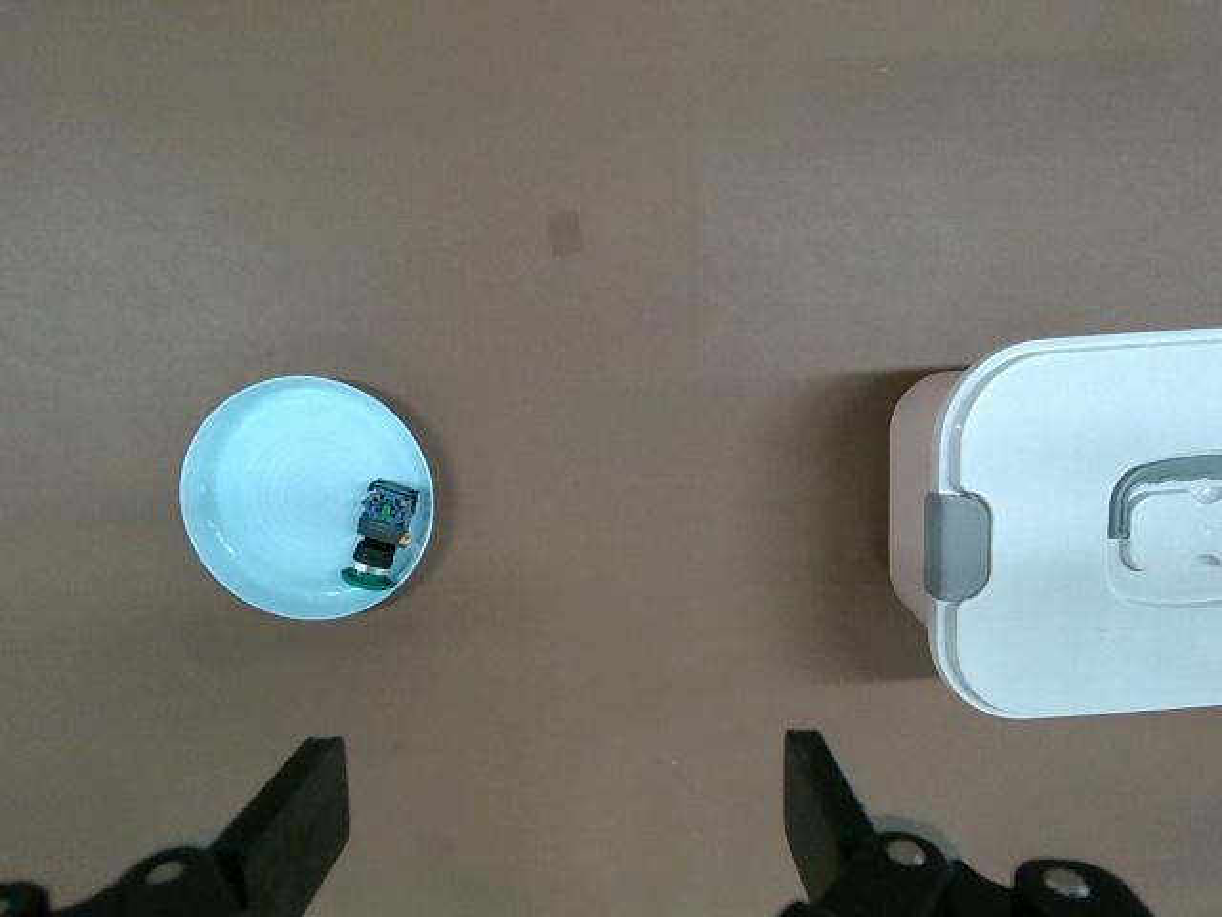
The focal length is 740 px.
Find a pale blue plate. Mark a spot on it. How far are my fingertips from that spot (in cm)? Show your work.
Where the fingertips would meet: at (570, 746), depth ≈ 16.4 cm
Pale blue plate: at (281, 463), depth ≈ 56.2 cm
Forward = object depth − fingertip depth = 56.2 − 16.4 = 39.8 cm
Right of the fingertips ≈ -24.5 cm
Down from the fingertips ≈ -6.5 cm
Distance = √(forward² + right² + down²) = √(39.8² + (-24.5)² + (-6.5)²) = 47.2 cm
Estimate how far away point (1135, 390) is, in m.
0.428
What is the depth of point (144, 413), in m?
0.553
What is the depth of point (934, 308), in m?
0.570
